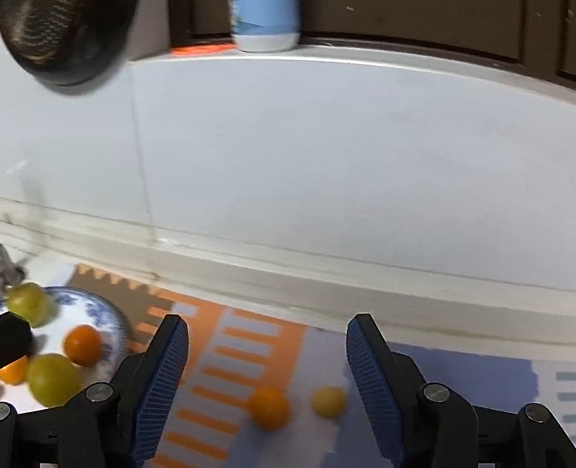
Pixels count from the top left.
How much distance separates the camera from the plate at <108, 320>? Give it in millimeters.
335 millimeters.
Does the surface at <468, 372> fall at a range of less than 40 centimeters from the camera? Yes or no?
Yes.
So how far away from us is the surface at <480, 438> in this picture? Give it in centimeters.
6.6 centimeters.
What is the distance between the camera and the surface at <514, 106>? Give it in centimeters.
23.6 centimeters.
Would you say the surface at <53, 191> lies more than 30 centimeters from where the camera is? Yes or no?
Yes.
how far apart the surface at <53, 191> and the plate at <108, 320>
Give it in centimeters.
21.8 centimeters.
